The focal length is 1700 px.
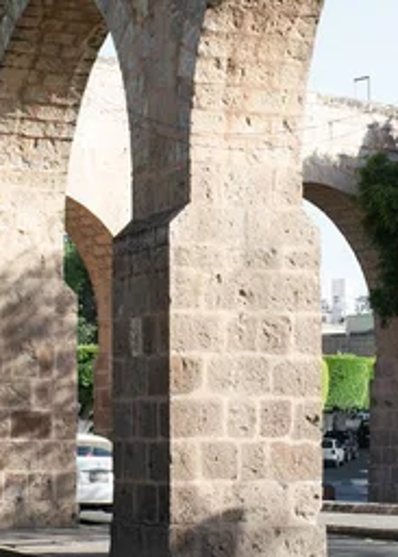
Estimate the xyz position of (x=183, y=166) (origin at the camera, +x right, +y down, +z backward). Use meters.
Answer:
(-0.12, -0.90, -13.66)

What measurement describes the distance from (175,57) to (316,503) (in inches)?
150

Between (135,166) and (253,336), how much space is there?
77.3 inches

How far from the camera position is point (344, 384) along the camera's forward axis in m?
58.1

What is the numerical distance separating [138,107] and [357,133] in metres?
15.1

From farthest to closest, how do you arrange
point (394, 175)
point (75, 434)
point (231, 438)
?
point (394, 175) → point (75, 434) → point (231, 438)

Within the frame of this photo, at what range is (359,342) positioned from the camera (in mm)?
79071

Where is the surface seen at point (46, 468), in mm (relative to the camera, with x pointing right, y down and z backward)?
(-1674, 2093, -18649)

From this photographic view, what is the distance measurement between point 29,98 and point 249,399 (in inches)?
238

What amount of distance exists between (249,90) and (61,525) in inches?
267

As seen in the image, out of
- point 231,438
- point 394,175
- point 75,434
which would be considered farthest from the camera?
point 394,175

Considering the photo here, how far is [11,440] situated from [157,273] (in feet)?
18.3

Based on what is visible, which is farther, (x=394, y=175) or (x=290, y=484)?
(x=394, y=175)

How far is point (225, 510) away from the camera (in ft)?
43.8

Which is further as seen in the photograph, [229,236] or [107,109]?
[107,109]

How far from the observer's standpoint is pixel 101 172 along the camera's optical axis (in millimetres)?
30017

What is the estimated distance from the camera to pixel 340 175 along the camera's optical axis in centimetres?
2916

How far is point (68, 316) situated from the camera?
18572 millimetres

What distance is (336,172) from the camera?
2911 cm

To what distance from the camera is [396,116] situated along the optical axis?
98.2ft

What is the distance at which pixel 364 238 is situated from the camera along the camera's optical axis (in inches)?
1193

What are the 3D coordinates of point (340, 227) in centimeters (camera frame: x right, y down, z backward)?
(254, -92, -3071)

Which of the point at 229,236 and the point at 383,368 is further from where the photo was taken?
the point at 383,368
